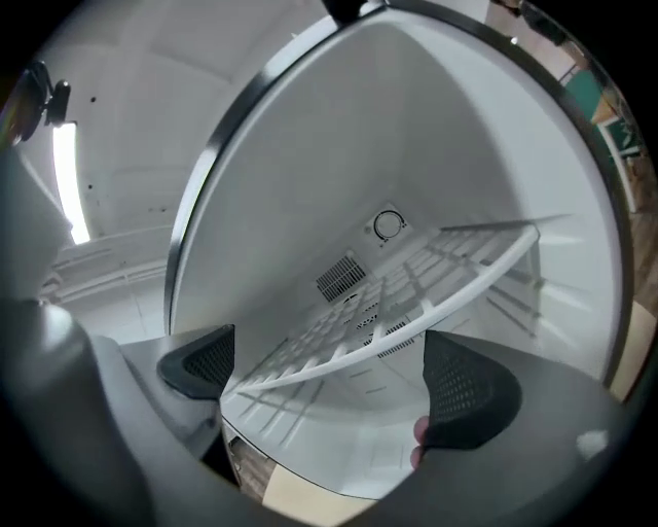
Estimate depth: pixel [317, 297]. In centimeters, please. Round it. 30 cm
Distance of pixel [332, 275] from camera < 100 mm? no
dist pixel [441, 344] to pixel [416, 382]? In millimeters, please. 286 mm
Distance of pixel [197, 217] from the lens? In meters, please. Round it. 0.07 m
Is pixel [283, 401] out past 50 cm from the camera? no
